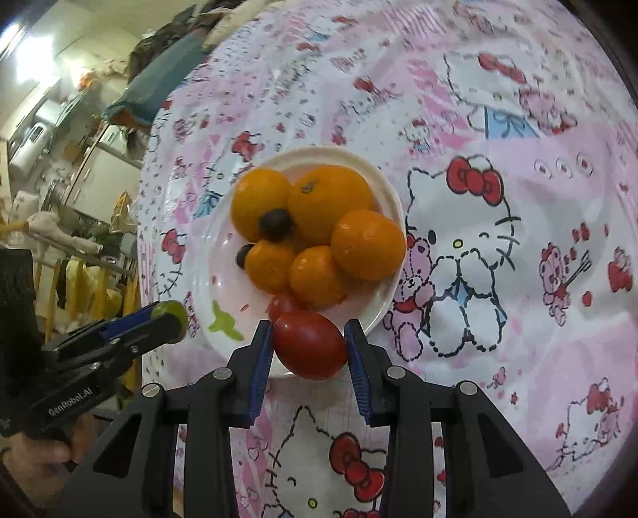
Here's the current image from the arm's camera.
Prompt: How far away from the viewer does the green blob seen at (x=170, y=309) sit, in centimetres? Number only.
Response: 15.4

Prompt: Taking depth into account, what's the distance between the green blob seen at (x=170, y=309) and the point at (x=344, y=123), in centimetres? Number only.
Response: 22.7

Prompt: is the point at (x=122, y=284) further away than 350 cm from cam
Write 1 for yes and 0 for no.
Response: 0

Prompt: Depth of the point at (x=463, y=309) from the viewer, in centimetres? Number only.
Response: 12.1

